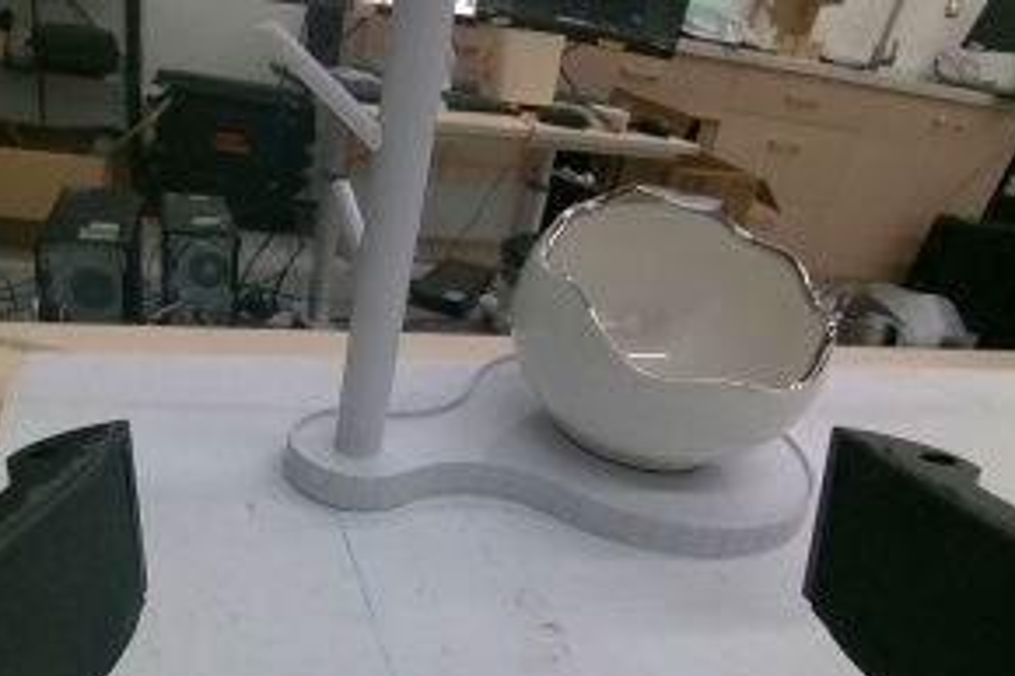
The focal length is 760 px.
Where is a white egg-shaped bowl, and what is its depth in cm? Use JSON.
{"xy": [673, 330], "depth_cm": 38.6}
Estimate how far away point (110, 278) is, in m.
1.428
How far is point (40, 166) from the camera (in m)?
2.123
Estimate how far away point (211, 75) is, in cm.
276.5
